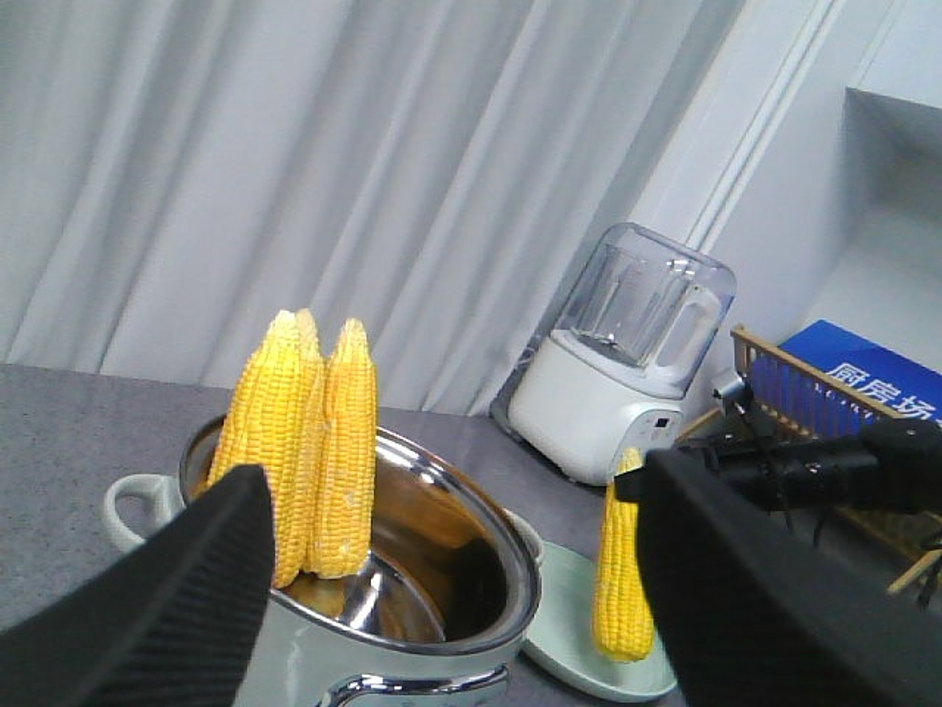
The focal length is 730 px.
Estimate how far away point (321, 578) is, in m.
0.493
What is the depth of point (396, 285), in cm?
91.7
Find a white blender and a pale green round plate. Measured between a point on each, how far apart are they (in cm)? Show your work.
White blender: at (607, 379), depth: about 100.0 cm
Pale green round plate: at (561, 647), depth: about 65.3 cm
Offset in the image plane: about 24.0 cm
Depth offset = 100.0 - 65.3 = 34.7 cm
Distance = sqrt(offset in the image plane^2 + depth offset^2) = sqrt(24.0^2 + 34.7^2) = 42.2 cm
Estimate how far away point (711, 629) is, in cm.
8.9
